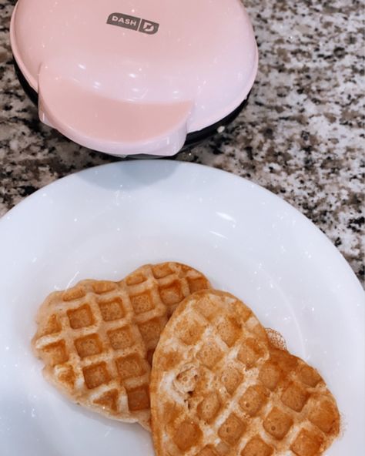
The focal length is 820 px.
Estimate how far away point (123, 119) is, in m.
0.387
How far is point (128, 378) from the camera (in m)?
0.415
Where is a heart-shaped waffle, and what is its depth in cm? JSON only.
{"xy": [233, 387], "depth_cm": 41.5}
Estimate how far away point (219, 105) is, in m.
0.411
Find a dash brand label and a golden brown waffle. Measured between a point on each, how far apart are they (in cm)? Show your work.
Dash brand label: at (132, 23), depth ≈ 39.6 cm
Golden brown waffle: at (111, 336), depth ≈ 42.6 cm
Gap across the image ≈ 15.6 cm
Depth gap = 42.6 - 39.6 = 3.0 cm
Straight-line distance = √(gap across the image² + depth gap²) = √(15.6² + 3.0²) = 15.9 cm
